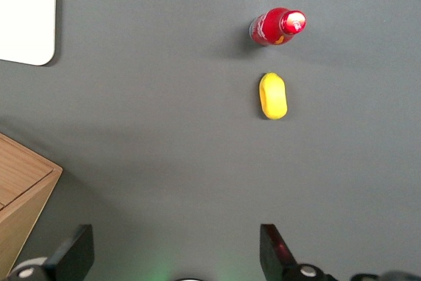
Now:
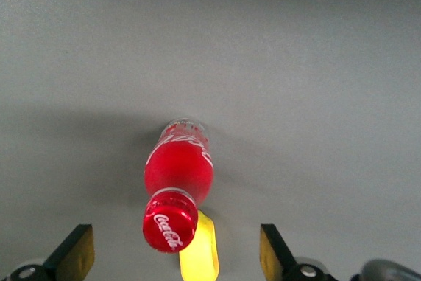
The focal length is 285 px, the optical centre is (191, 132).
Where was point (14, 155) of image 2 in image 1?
[159, 45]
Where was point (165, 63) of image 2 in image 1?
out of view
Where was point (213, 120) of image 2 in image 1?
hidden
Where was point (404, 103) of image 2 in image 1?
[398, 0]
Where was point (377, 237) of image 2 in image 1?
[381, 91]
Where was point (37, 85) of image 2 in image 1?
[175, 0]
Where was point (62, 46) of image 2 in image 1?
out of view
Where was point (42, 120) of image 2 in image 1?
[177, 22]
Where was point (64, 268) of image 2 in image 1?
on the gripper
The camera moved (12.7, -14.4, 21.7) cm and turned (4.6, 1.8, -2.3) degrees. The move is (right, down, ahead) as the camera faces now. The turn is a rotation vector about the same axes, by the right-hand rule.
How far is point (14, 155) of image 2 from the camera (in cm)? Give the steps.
In image 1: (159, 45)
Lens distortion: small
With the camera's turn undone = (159, 45) rotated by (-4.6, -1.8, 2.3) degrees = (154, 68)
Parallax in x = 154 - 14 = 140 px
Pixels from centre = 154 - 191 = -37 px
Depth = (focal length × move right - pixels from centre × move ahead) / parallax = (285 × 12.7 - (-37) × 21.7) / 140 = (3619.5 - (-802.9)) / 140 = 4422.4 / 140 = 31.6 cm
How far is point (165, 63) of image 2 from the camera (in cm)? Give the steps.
In image 1: out of view, so can't triangulate
Depth ≈ 29.0 cm
